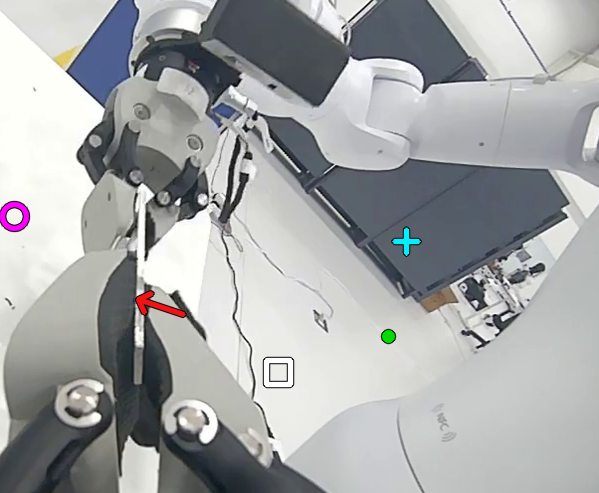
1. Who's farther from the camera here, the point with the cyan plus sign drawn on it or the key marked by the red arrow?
the point with the cyan plus sign drawn on it
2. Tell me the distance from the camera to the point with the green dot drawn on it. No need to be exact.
3.9 m
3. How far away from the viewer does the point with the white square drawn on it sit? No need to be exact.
2.1 m
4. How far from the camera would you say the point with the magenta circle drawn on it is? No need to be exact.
0.4 m
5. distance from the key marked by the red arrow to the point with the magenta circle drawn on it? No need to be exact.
0.4 m
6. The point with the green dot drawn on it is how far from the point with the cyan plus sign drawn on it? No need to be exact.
1.2 m
